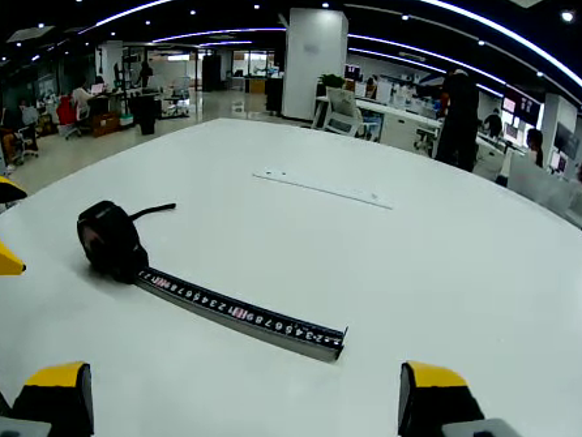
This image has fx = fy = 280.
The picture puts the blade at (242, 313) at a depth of 9.6 inches.
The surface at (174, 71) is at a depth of 197.2 inches.
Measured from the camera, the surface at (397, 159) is 34.0 inches away.
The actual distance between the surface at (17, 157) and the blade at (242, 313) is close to 181.9 inches.
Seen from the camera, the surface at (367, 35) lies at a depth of 204.5 inches.
